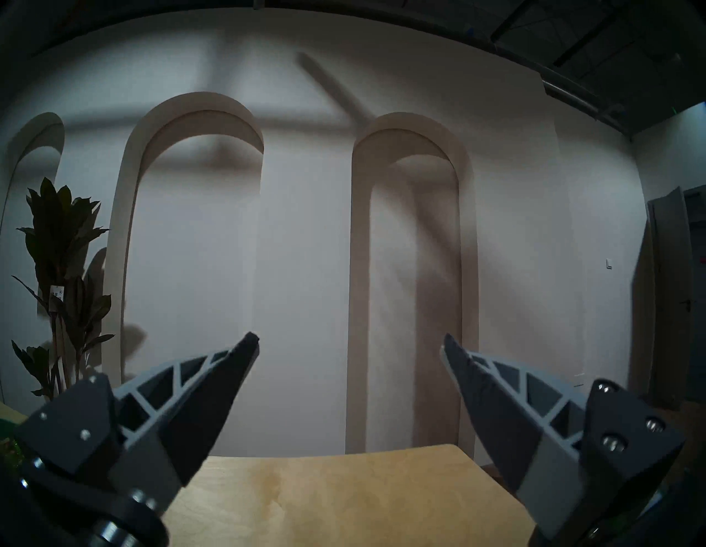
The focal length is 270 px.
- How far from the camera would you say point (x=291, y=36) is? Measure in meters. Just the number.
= 1.53
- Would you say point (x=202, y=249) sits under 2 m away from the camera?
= yep
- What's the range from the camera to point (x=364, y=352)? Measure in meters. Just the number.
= 1.61
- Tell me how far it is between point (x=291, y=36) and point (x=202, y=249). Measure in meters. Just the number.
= 1.49
